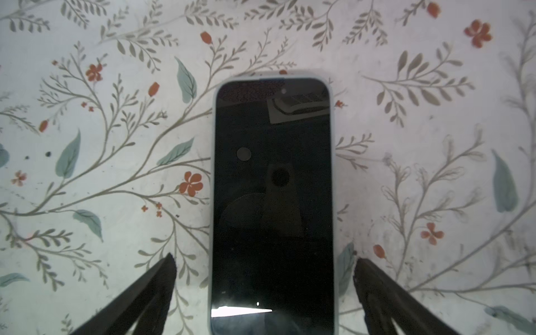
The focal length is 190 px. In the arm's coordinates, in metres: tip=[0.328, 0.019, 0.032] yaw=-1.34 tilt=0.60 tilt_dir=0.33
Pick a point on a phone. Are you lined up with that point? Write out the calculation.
Phone: at (272, 287)
Going straight down, the gripper lands at: (269, 256)
Error right in the image ≈ 0.002 m
Error up in the image ≈ -0.017 m
Image right, in the arm's axes = (cos(yaw), sin(yaw)) = (cos(-1.34), sin(-1.34)) = (0.229, -0.973)
Image up, in the arm's axes = (-sin(yaw), cos(yaw)) = (0.973, 0.229)
Move = error right × image right + error up × image up = 0.002 × (0.229, -0.973) + (-0.017) × (0.973, 0.229) = (-0.016, -0.006) m
New position = tip + move = (0.328, 0.019) + (-0.016, -0.006) = (0.312, 0.013) m
Distance to move = √((-0.016)² + (-0.006)²) = 0.017 m
Lined up (within 0.02 m)? 0.017 < 0.02, so yes
